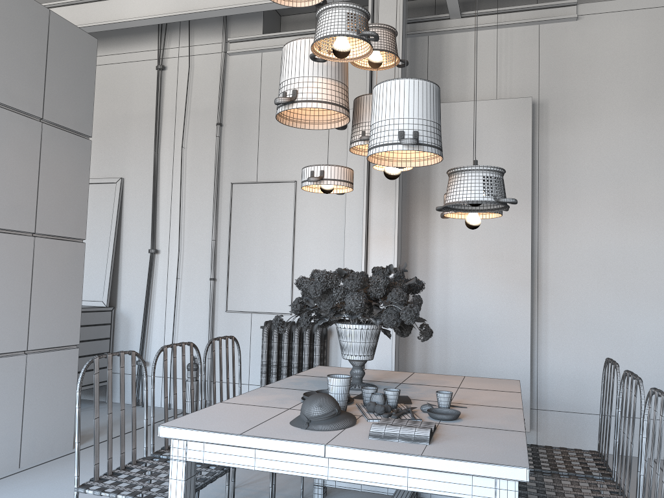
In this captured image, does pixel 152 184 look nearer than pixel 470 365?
No

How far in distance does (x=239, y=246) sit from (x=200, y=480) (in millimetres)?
3607

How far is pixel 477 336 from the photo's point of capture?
496 centimetres

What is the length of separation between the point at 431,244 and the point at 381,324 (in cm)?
235

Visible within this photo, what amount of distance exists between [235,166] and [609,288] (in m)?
3.71

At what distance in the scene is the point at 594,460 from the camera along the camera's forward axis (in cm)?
291

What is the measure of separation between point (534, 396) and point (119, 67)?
553 cm

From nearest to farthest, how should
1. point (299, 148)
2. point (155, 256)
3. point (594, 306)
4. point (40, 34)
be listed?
point (40, 34) < point (594, 306) < point (299, 148) < point (155, 256)

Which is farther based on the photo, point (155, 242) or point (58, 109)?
point (155, 242)

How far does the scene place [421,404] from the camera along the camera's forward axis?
2.55m

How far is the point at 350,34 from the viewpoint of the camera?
101 inches

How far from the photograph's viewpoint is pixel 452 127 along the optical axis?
5.16m

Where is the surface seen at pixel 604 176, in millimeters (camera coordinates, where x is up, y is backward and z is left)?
(618, -4917, -2332)

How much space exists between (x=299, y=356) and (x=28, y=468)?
2.33 m

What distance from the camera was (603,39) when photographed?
5.00 m

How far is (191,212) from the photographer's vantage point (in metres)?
6.08

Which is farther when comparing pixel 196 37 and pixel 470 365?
pixel 196 37

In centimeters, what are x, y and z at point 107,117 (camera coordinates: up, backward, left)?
(148, -649, 253)

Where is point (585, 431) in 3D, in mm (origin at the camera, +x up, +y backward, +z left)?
(-1527, -4812, -2124)

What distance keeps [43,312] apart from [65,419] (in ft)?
2.81

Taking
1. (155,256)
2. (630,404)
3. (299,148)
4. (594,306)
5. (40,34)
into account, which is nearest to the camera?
(630,404)

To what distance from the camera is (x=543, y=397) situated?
493cm

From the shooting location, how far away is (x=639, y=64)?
16.1 ft
